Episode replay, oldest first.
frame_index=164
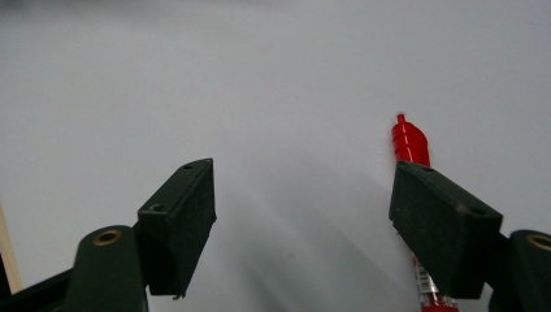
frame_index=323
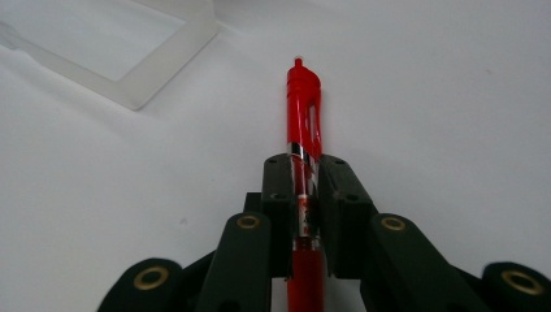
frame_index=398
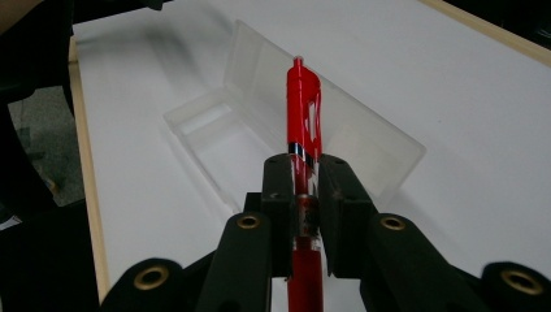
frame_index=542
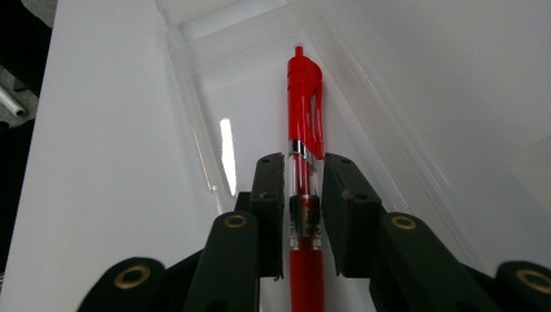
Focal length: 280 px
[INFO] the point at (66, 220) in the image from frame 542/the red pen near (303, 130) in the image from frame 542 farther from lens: the point at (66, 220) in the image from frame 542
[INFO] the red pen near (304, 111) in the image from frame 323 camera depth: 10 cm
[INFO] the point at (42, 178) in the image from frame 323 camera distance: 12 cm
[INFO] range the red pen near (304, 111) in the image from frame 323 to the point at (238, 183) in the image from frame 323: 4 cm
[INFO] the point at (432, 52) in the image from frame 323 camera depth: 16 cm
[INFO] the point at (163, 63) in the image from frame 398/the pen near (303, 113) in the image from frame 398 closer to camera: the pen near (303, 113) in the image from frame 398
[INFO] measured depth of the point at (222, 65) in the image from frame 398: 37 cm
